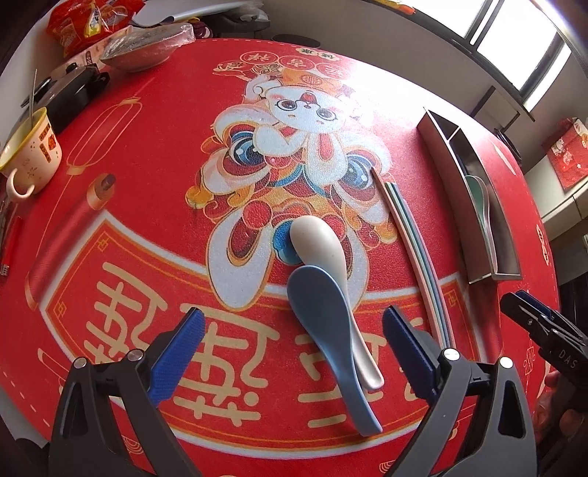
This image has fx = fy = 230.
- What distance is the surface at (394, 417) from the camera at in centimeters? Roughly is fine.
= 13
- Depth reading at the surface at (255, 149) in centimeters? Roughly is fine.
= 21
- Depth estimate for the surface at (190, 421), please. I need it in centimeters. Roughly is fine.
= 11
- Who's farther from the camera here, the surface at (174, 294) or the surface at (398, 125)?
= surface at (398, 125)
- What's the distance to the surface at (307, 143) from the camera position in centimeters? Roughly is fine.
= 23
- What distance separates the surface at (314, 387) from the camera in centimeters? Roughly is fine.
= 14
